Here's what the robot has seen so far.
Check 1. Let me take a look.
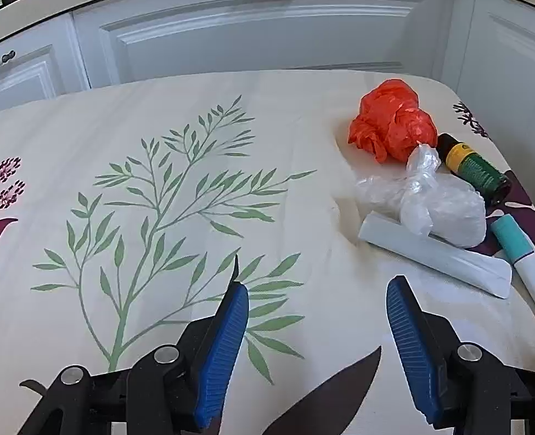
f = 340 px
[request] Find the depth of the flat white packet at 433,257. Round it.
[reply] 6 inches
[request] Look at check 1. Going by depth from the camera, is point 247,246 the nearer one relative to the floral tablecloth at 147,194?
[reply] yes
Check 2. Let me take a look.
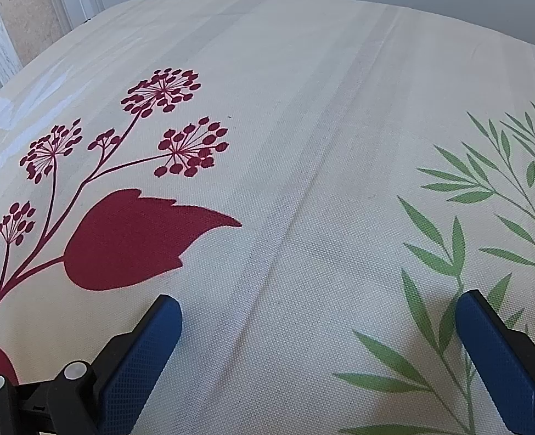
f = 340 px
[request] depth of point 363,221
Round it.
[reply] 5 inches
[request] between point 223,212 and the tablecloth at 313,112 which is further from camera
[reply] the tablecloth at 313,112
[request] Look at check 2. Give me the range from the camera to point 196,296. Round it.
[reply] 5 inches
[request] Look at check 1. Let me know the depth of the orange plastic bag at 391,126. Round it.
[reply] 8 inches
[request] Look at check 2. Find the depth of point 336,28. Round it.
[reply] 9 inches
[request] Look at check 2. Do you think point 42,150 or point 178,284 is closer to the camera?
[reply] point 178,284
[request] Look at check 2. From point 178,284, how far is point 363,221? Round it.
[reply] 3 inches
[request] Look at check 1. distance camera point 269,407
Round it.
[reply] 5 inches
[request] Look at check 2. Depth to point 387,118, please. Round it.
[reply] 6 inches
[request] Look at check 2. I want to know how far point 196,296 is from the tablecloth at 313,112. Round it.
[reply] 4 inches
